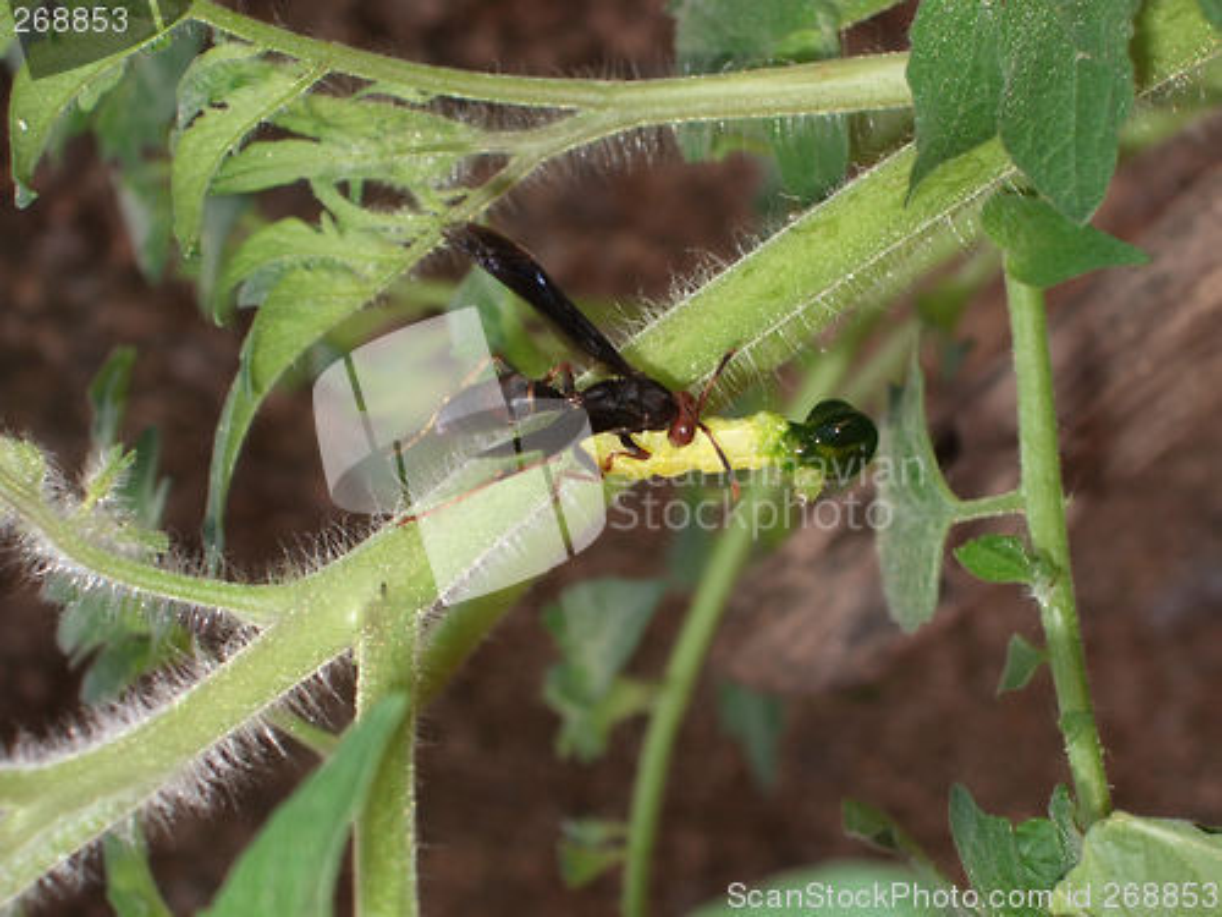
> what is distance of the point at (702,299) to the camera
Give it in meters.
0.123 m
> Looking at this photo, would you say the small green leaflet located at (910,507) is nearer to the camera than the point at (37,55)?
No
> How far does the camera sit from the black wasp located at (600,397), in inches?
4.9 in
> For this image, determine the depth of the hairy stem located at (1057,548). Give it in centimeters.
12.3 cm
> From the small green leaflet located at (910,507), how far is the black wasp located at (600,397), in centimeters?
2.9 cm
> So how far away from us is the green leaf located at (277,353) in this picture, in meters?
0.125 m
